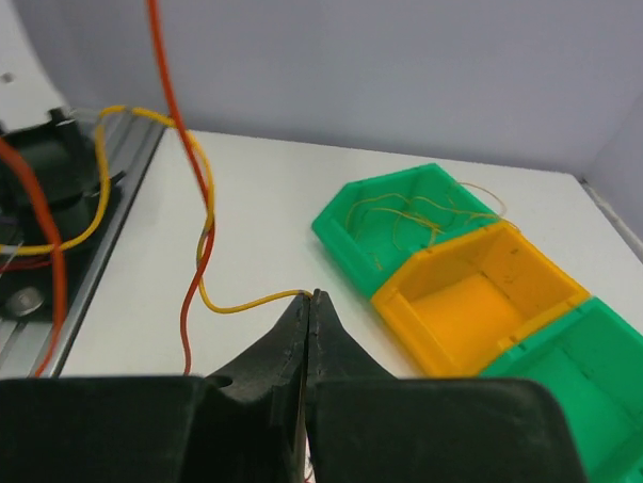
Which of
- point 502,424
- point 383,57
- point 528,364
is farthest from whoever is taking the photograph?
point 383,57

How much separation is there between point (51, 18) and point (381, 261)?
54.9 centimetres

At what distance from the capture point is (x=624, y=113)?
683 millimetres

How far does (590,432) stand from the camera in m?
0.385

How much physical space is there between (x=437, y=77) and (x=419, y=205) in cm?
22.8

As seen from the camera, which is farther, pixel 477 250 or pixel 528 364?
pixel 477 250

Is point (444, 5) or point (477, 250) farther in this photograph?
point (444, 5)

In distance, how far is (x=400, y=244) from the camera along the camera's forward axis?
1.754 feet

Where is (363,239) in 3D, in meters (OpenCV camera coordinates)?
(0.052, -0.003, 0.529)

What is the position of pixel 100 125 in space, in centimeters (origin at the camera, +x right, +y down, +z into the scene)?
(-32.2, -16.9, 61.5)

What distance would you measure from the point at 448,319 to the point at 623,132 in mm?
508

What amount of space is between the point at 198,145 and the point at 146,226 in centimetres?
18.5

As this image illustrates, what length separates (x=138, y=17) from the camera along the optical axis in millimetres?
573

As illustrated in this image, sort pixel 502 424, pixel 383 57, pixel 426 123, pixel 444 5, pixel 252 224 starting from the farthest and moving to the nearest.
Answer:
pixel 426 123 > pixel 383 57 > pixel 444 5 > pixel 252 224 > pixel 502 424

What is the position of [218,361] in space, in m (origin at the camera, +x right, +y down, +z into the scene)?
(-0.093, 0.109, 0.380)

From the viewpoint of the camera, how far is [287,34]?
0.592m

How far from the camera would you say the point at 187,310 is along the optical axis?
1.336 ft

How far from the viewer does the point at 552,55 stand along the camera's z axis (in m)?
0.617

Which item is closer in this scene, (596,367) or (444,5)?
(596,367)

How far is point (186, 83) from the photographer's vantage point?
63.7cm

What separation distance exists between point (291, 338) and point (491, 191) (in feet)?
2.093

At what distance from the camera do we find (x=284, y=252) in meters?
0.494

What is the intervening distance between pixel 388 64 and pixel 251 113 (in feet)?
0.735
